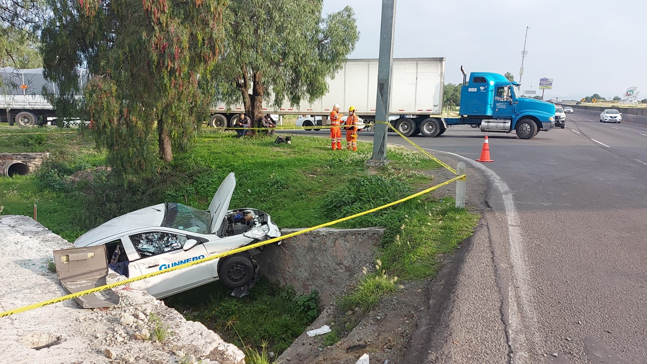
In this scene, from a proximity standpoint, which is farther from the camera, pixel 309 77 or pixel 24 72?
pixel 24 72

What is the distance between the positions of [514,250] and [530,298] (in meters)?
1.27

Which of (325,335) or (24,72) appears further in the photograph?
(24,72)

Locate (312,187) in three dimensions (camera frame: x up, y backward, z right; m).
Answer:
(-0.13, -9.81, -0.26)

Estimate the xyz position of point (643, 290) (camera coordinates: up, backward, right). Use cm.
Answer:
(-114, -440, 336)

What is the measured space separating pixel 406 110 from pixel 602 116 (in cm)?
2764

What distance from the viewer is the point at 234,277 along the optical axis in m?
7.12

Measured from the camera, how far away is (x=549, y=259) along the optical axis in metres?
5.16

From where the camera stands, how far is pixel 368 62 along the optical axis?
22.5 m

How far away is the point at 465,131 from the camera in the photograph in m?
26.0

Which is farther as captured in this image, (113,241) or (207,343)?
(113,241)

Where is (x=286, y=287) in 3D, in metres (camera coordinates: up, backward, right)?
(-1.95, -7.72, -0.68)

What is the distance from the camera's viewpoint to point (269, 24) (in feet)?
46.5

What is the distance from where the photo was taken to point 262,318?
6.83 metres

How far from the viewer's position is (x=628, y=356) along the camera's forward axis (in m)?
3.38

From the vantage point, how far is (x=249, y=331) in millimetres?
6527

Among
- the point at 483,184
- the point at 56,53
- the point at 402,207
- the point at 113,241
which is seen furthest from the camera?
the point at 56,53

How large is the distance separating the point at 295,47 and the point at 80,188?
8.36 meters

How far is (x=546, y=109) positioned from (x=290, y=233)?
1692 centimetres

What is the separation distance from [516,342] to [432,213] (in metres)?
3.48

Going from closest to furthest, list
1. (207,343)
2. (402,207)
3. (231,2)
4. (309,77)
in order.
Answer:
(207,343) < (402,207) < (231,2) < (309,77)

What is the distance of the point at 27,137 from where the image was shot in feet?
56.0

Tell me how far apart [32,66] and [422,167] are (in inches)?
754
